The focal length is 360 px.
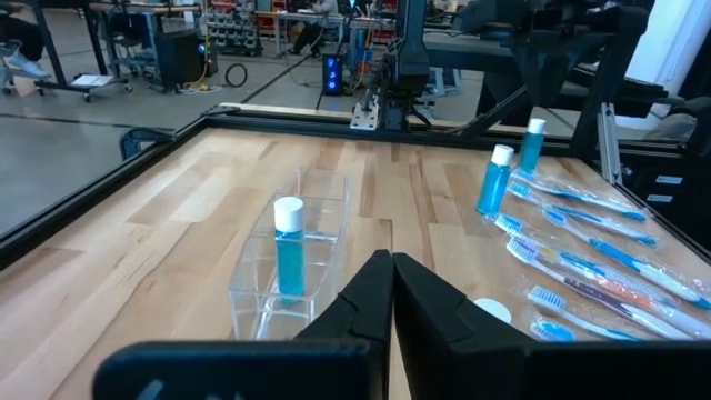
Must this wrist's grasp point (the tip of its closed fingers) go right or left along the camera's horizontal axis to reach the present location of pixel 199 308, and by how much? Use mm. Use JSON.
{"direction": "left", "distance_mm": 150}

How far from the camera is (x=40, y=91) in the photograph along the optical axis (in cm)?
350.0

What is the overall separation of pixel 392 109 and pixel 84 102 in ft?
12.458

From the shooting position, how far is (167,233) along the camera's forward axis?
0.404 meters

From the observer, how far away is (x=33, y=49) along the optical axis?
3265 millimetres

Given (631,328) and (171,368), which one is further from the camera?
(631,328)

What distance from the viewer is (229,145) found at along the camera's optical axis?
0.644 m

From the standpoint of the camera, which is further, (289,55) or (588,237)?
(289,55)

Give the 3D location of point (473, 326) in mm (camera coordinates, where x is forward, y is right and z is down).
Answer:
(62, 20, 21)

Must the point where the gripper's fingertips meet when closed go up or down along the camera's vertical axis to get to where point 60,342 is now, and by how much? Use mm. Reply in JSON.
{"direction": "down", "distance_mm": 89}

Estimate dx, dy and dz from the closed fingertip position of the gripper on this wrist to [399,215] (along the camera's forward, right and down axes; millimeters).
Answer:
(363, 43, -4)

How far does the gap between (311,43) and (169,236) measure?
14.256 feet

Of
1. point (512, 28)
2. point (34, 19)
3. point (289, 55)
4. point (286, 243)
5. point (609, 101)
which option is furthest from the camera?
point (289, 55)

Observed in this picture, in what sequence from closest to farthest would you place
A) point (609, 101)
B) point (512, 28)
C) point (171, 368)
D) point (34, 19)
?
point (171, 368)
point (512, 28)
point (609, 101)
point (34, 19)

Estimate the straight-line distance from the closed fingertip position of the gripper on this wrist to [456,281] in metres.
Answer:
0.277

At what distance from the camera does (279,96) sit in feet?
11.300

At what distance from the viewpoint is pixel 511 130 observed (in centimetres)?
76.5

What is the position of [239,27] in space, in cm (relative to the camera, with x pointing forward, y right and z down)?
(410.2, -136.7, -202.8)

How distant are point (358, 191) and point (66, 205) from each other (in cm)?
35.5

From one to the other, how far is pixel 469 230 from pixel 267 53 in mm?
4649

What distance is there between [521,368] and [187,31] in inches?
165.33

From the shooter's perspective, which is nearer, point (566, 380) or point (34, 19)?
point (566, 380)

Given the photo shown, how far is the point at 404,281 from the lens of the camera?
86mm

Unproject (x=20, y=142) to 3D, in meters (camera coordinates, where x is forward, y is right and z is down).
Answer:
(2.491, -2.365, -0.428)

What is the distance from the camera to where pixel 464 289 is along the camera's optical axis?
0.355 meters

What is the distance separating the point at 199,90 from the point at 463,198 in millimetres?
3780

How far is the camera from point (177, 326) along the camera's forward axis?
0.296 metres
